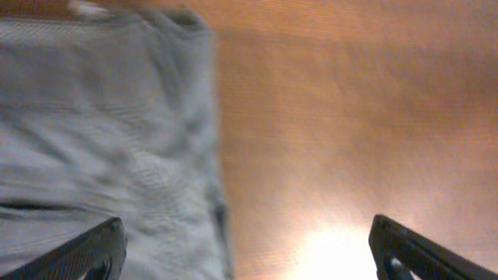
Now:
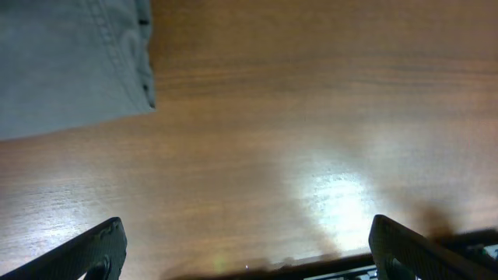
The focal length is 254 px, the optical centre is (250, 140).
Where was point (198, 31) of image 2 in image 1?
[270, 236]
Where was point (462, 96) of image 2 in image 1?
out of view
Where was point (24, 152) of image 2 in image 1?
out of view
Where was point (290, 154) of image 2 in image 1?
out of view
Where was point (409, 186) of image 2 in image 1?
out of view
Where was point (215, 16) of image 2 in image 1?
[291, 220]
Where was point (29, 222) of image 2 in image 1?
out of view
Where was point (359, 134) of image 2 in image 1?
out of view
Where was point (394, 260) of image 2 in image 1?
on the gripper
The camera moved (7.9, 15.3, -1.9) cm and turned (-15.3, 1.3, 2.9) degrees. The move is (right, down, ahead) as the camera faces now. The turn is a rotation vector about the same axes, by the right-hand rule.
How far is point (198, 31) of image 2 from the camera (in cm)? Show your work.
Same point in image 1: (270, 236)
Lens distortion: small
With the camera's turn undone = (270, 236) rotated by (15.3, -1.3, -2.9) degrees = (266, 163)
Disparity in y = 163 - 31 = 132 px
Pixels from centre = 163 - 140 = 23 px
Depth = (focal length * move down - pixels from centre * move ahead) / disparity = (254 * 15.3 - 23 * (-1.9)) / 132 = (3886.2 - (-43.7)) / 132 = 3929.9 / 132 = 29.8 cm
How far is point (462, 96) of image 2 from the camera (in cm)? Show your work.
Same point in image 1: out of view, so can't triangulate
Depth by eye ~ 40.3 cm
